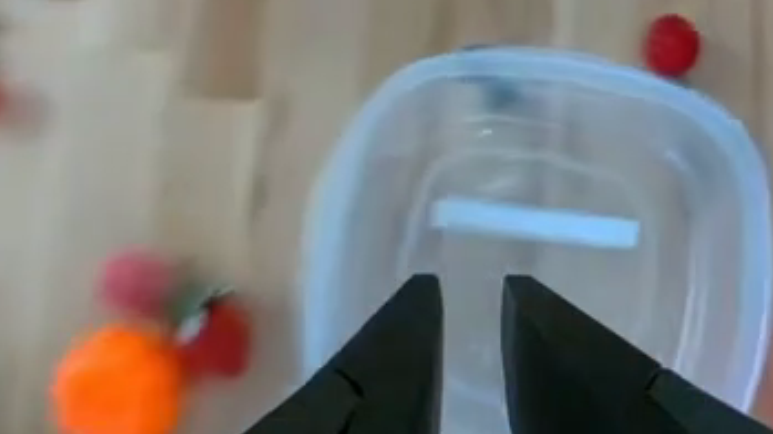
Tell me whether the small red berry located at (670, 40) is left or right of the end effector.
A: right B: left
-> A
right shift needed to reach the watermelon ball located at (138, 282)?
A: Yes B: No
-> B
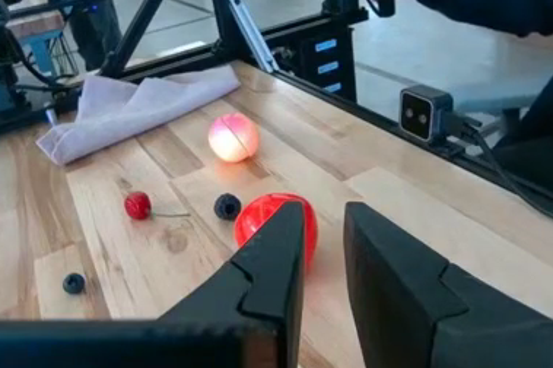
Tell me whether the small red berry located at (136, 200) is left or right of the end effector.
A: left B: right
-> A
